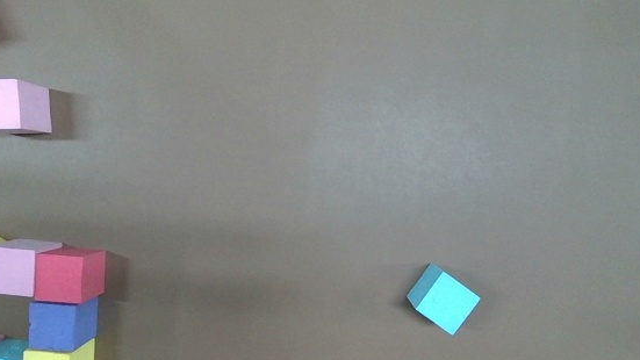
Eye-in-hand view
Moving the pink block near <11, 260> horizontally to reach the light blue block near <439, 297>: right or left? Right
Is the light blue block near <439, 297> narrow enough for gripper fingers that max out at 0.1 metres? Yes
